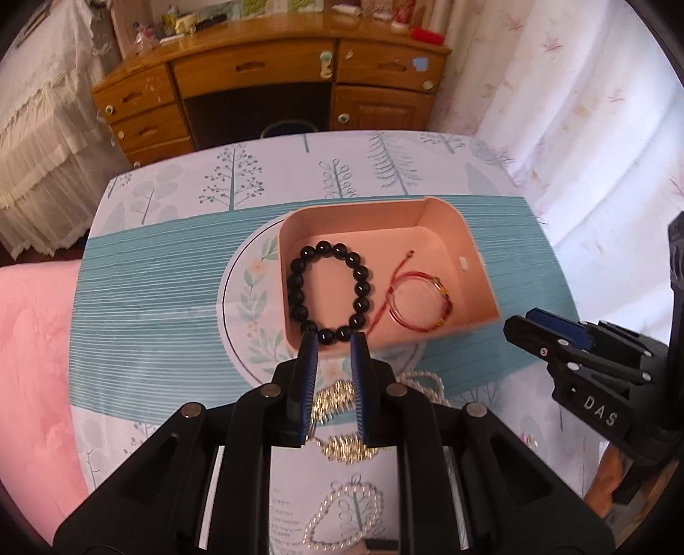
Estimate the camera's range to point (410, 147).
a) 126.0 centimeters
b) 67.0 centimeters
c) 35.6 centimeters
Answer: c) 35.6 centimeters
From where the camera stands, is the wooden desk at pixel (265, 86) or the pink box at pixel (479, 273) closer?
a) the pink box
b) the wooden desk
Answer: a) the pink box
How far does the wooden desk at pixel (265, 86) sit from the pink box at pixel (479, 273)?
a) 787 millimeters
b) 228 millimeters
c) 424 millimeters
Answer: a) 787 millimeters
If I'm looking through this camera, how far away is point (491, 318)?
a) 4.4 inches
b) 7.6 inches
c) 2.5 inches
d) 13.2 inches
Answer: b) 7.6 inches
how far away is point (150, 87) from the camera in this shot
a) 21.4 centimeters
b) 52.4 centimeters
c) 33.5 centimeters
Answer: b) 52.4 centimeters
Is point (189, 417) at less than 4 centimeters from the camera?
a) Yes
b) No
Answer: b) No
